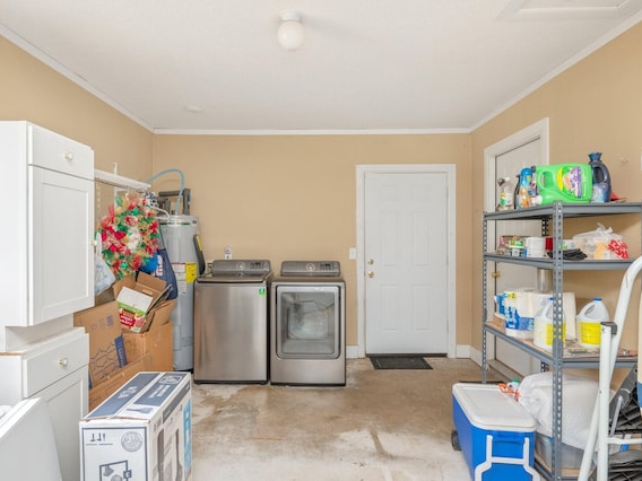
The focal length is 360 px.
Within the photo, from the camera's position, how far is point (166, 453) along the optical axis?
1.43 metres

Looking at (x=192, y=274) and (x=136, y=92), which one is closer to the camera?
(x=136, y=92)

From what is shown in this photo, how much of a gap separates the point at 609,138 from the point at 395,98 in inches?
55.5

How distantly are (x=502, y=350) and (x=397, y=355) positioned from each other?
963mm

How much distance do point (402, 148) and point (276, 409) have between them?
2684 mm

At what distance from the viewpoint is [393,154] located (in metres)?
3.68

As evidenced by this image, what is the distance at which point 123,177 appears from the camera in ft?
9.16

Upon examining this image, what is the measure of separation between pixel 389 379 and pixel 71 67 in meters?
3.34

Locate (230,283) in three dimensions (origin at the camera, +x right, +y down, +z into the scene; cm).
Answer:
(-78, 37, 302)

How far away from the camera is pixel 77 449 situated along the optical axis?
1.57 meters

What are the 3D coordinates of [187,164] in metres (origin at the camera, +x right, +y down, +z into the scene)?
(-1.37, -0.78, 3.60)

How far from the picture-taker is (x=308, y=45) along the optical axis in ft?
6.66

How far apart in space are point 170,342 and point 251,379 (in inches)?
29.6

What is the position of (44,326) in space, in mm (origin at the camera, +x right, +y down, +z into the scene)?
(-1176, 368, 1472)

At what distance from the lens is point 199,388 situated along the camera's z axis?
9.72 feet

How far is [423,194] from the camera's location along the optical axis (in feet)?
12.2

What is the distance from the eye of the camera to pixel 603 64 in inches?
81.0

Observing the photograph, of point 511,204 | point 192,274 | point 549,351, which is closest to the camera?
point 549,351

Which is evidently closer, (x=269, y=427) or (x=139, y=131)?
(x=269, y=427)

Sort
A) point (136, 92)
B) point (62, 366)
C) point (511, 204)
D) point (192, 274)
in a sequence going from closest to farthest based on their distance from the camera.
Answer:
point (62, 366) → point (511, 204) → point (136, 92) → point (192, 274)

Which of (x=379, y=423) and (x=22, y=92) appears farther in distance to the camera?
(x=379, y=423)

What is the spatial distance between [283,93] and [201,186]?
4.67 feet

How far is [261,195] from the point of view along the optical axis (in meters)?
3.65
